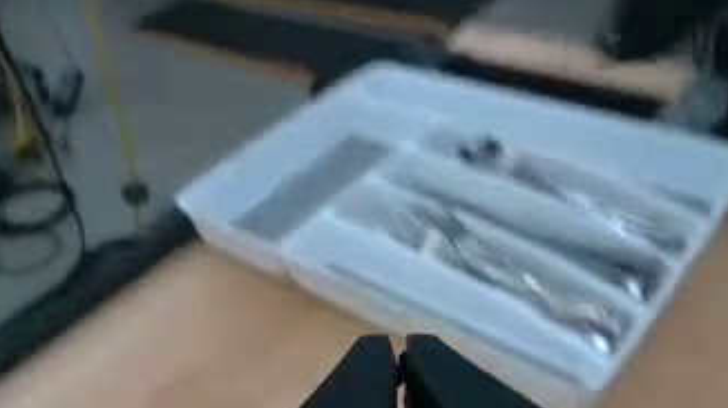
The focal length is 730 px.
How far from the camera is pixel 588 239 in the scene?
22.97 inches

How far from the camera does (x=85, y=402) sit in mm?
512

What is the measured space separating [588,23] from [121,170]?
6.228 ft

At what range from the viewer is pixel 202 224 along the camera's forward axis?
1.998 feet

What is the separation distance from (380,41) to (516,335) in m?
2.668

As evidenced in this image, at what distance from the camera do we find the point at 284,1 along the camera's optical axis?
3580 mm

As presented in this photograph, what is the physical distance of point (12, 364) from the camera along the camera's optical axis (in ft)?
1.791

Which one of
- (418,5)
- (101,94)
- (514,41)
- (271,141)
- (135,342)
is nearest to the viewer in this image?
(135,342)

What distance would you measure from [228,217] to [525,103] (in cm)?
30.3

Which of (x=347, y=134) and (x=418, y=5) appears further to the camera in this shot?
(x=418, y=5)

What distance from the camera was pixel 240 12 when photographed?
3.534 metres

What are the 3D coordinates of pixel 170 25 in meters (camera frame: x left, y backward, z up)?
(0.942, -3.502, 0.863)

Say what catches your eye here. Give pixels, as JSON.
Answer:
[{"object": "tray", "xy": [443, 322]}]

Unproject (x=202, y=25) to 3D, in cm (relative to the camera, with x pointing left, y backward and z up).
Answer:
(77.2, -343.3, 84.3)

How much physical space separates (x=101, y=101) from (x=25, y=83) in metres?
0.373

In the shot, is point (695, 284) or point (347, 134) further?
point (347, 134)

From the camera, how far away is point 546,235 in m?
0.600

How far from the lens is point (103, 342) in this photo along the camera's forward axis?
0.561 metres
